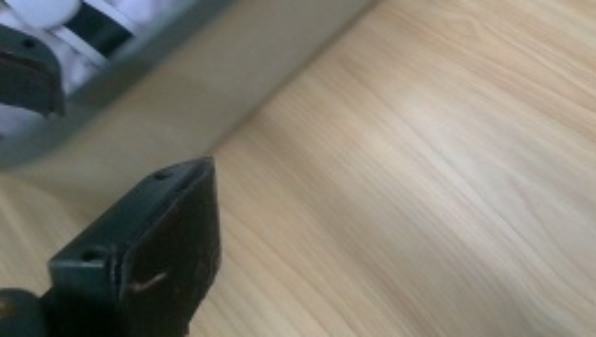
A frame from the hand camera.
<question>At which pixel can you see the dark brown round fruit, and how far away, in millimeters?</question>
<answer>I can't tell, because I don't see any dark brown round fruit.</answer>
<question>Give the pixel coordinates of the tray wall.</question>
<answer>(220, 50)</answer>
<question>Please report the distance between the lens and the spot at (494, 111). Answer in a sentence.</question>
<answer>Along the camera's viewing axis, the spot at (494, 111) is 245 mm out.</answer>
